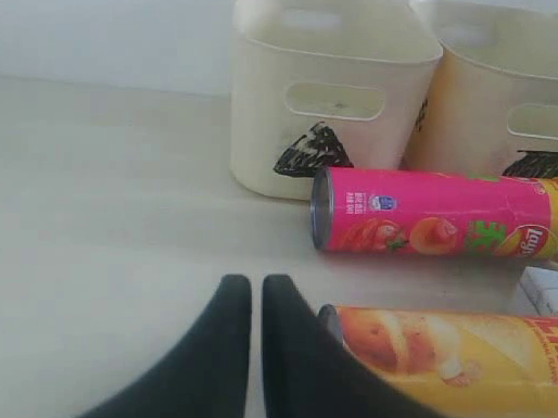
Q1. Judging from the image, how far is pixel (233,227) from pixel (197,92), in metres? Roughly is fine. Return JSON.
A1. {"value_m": 0.28}

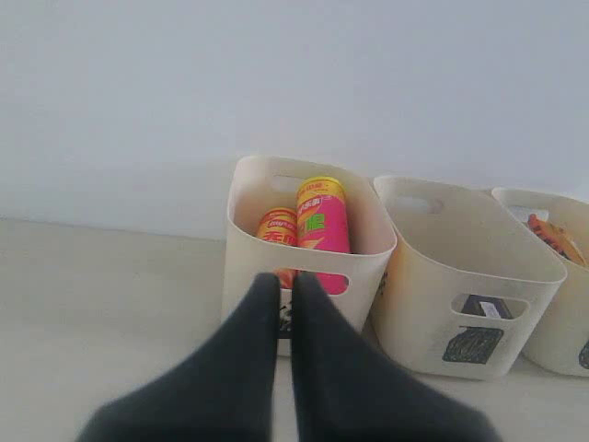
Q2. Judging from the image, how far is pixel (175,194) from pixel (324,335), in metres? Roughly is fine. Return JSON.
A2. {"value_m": 0.60}

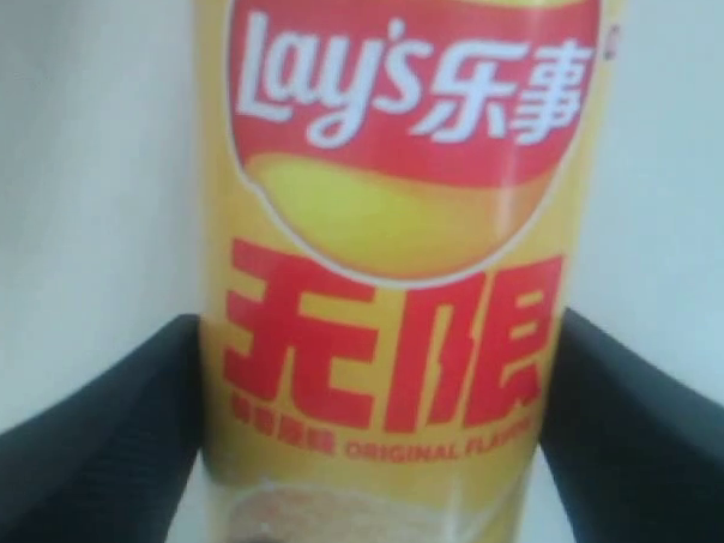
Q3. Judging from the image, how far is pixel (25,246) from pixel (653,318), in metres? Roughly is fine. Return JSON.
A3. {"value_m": 0.18}

